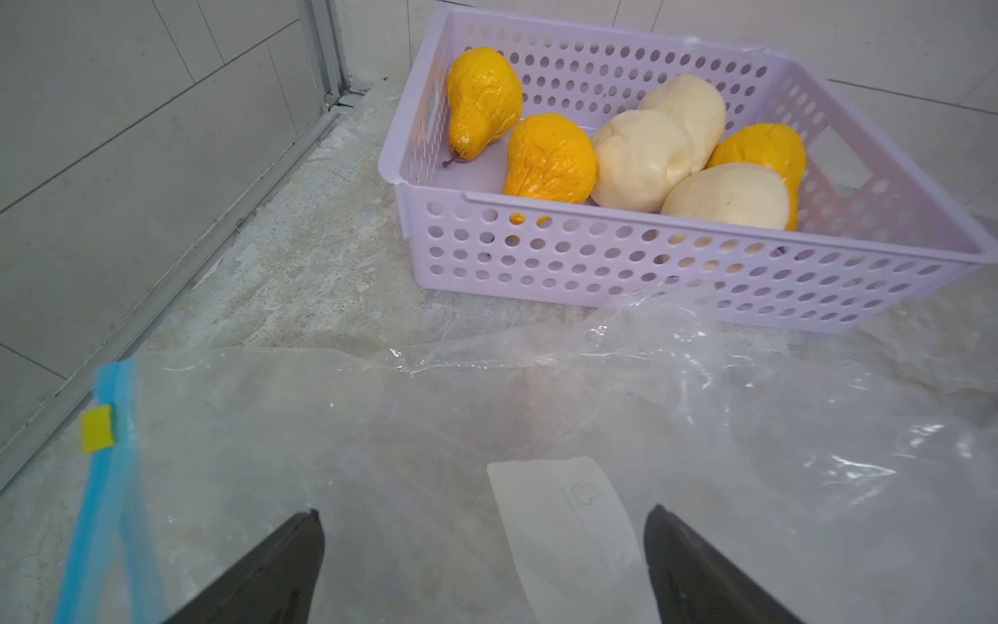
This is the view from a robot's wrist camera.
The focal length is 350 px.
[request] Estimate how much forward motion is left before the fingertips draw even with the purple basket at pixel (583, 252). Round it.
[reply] Approximately 14 cm
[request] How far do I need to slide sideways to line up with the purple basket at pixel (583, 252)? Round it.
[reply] 6 cm to the right
